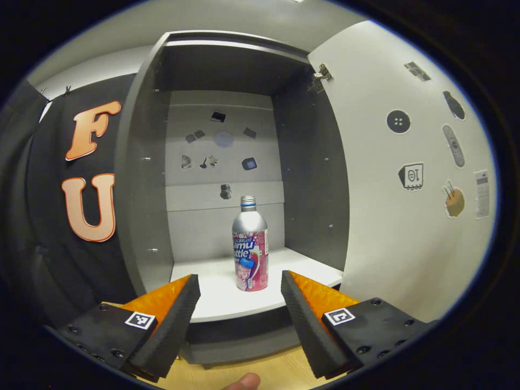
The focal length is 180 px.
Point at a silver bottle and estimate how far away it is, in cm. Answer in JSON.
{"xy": [249, 247], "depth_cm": 27.6}
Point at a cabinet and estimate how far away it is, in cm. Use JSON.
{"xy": [150, 162], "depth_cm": 28.9}
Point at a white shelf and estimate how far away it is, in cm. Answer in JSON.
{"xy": [215, 298], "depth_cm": 26.6}
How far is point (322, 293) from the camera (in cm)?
9.6
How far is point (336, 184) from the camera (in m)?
0.33
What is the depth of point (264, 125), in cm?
54.8
